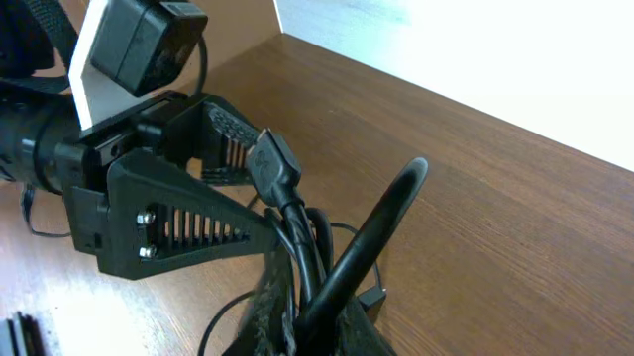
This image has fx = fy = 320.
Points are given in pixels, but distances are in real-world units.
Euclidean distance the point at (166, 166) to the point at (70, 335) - 42 cm.
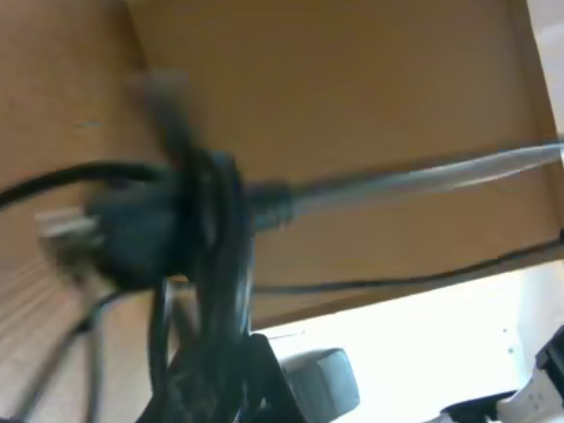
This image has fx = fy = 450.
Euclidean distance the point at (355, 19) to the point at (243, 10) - 24 cm.
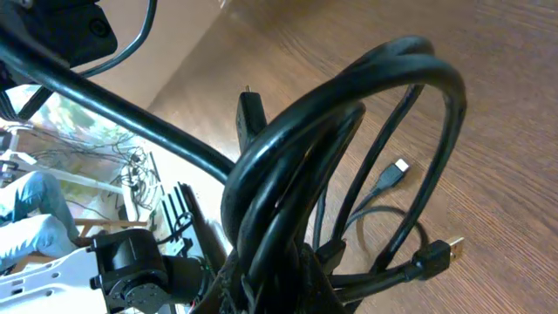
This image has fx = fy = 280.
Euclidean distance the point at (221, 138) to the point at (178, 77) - 31 cm.
